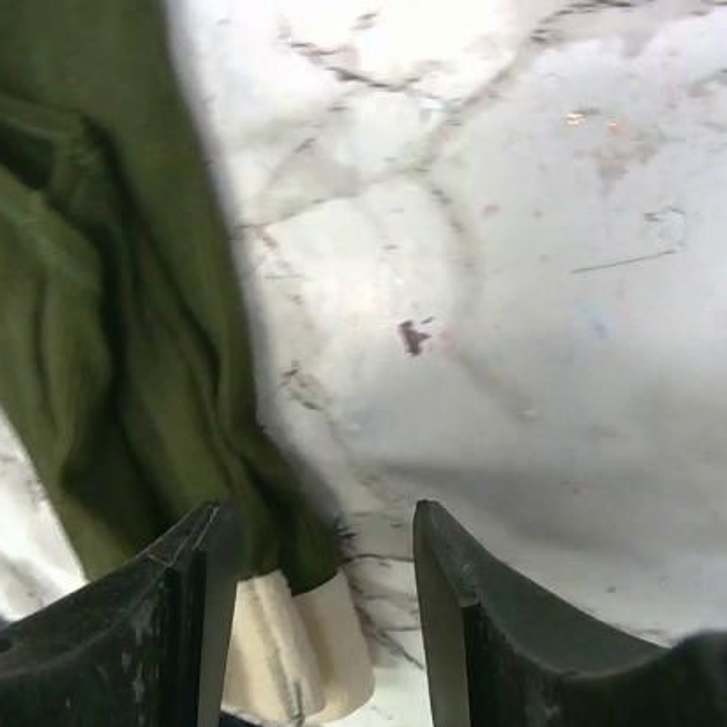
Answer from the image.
How much lateral travel brings the tool tip in line with the ribbed green cloth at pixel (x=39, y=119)? Round it. Don't use digits.

Six centimetres left.

The ribbed green cloth: how far in front of the fingers, along the direction the hand points? Round it. Don't use digits.

Seven centimetres.

